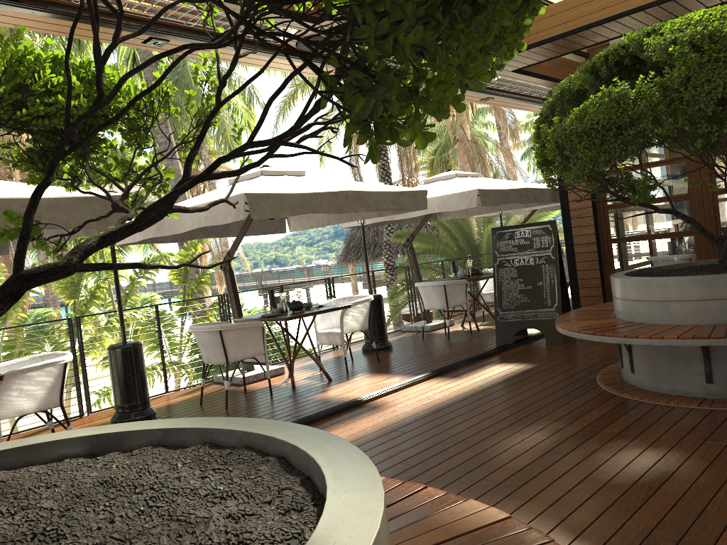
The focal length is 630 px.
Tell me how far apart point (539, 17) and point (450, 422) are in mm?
3719

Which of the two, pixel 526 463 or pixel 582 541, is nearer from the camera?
pixel 582 541

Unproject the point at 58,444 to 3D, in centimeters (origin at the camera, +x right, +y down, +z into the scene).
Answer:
(-89, 54, 183)

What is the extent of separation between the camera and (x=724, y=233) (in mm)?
4663

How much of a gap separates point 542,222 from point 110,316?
934cm

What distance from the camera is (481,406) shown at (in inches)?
190

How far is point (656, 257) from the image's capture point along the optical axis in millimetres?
7926

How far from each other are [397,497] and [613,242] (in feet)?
23.5

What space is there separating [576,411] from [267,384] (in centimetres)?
346

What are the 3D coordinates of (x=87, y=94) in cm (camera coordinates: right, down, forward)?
(-97, -59, 222)

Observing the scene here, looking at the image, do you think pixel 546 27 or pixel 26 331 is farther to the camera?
pixel 26 331

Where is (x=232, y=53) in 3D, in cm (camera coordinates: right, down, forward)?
(-104, -164, 500)

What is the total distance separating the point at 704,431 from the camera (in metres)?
3.69

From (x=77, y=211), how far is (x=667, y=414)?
404 cm

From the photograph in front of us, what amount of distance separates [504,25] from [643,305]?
4312 millimetres

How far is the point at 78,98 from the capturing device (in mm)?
2355

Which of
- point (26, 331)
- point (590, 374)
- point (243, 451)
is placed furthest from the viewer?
point (26, 331)

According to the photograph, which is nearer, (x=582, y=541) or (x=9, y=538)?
(x=9, y=538)

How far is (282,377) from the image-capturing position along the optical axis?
7.02m

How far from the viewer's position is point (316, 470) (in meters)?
1.36

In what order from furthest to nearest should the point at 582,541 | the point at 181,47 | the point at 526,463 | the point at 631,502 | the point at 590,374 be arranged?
the point at 590,374 > the point at 526,463 > the point at 631,502 > the point at 582,541 > the point at 181,47

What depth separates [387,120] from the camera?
677 mm

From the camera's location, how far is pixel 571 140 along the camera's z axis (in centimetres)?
423
